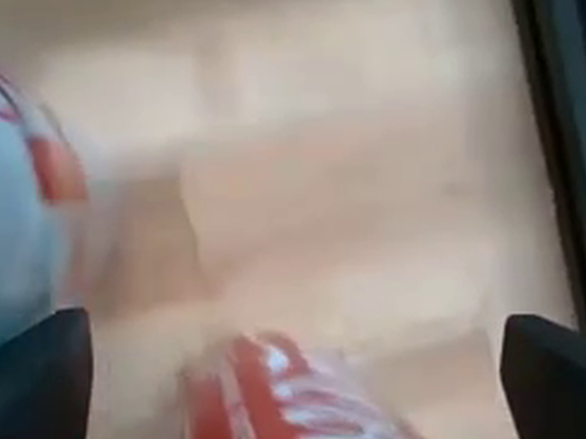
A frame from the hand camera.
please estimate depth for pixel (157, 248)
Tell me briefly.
Estimated at 208 millimetres.
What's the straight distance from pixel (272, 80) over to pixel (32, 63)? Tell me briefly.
Looks like 64 millimetres.
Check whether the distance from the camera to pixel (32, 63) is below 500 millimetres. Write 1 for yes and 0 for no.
1
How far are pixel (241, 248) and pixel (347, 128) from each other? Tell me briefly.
44 millimetres
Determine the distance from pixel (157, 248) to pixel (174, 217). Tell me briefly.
It's about 10 millimetres.
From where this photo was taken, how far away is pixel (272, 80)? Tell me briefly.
Maybe 211 millimetres.
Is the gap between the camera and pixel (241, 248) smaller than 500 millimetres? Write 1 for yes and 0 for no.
1
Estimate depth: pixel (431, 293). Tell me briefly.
Maybe 221 millimetres.
